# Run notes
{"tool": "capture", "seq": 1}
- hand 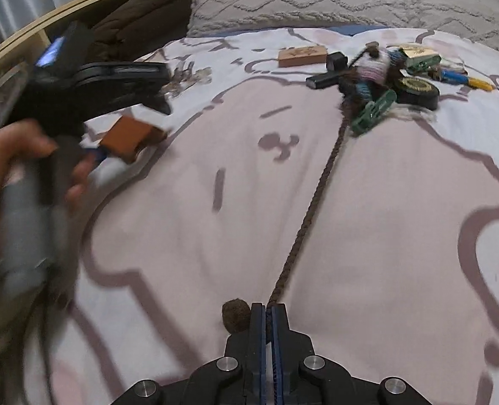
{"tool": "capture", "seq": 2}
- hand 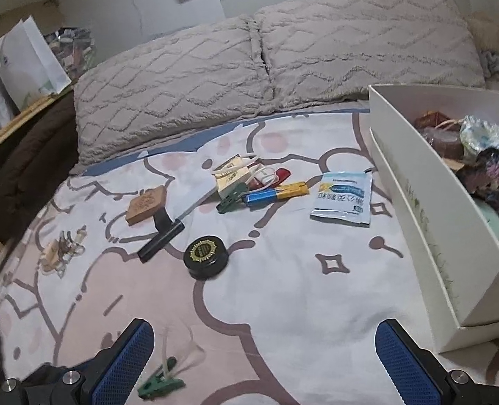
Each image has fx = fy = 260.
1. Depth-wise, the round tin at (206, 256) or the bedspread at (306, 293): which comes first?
bedspread
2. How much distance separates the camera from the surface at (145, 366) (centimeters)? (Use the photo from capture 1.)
9.5
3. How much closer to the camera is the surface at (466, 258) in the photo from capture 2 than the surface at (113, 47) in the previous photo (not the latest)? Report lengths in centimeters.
40.8
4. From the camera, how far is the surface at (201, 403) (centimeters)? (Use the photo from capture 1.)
5.3
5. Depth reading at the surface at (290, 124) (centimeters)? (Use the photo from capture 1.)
20.9
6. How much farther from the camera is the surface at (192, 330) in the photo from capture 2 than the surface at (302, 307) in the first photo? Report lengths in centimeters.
12.2
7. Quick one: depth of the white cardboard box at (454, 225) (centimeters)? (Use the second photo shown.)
13.1
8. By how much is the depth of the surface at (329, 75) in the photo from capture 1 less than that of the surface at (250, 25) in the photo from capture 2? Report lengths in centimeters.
41.2
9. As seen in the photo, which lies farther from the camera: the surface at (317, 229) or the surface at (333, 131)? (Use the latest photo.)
surface at (333, 131)
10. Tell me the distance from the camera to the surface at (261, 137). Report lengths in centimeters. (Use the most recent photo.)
44.6
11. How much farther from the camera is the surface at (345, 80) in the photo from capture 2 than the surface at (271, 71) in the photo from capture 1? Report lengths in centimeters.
26.2
